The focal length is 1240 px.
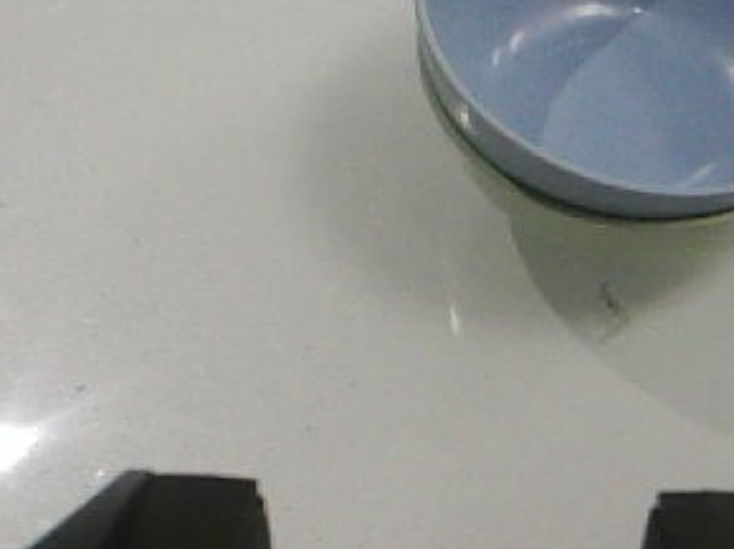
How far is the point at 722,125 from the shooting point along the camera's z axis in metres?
0.38

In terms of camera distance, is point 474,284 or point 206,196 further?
point 206,196

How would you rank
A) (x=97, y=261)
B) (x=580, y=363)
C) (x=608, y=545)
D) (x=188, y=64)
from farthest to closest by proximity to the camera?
1. (x=188, y=64)
2. (x=97, y=261)
3. (x=580, y=363)
4. (x=608, y=545)

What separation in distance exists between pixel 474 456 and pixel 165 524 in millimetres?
256

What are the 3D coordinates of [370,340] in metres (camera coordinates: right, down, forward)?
(0.001, 0.020, 0.380)

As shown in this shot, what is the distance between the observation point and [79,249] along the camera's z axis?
0.41m

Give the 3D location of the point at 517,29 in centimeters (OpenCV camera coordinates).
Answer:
(4.8, -7.9, 39.5)

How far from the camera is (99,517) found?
4.18 inches

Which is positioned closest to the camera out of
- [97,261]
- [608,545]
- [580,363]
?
[608,545]

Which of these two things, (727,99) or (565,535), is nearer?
(565,535)

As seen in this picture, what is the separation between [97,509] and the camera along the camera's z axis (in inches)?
4.25

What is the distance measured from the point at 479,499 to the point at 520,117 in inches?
4.70

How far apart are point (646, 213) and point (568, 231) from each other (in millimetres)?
25

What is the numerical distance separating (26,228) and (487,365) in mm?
158

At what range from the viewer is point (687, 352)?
36.5 cm

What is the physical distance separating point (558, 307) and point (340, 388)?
2.80 inches

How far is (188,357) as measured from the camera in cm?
38.4

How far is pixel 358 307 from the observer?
387 millimetres

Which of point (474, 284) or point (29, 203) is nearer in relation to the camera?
point (474, 284)

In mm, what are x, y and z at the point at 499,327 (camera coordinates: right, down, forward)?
(41, 16, 377)

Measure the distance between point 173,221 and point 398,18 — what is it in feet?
0.36

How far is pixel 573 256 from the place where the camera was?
0.39 metres

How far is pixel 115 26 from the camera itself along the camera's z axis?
17.99 inches
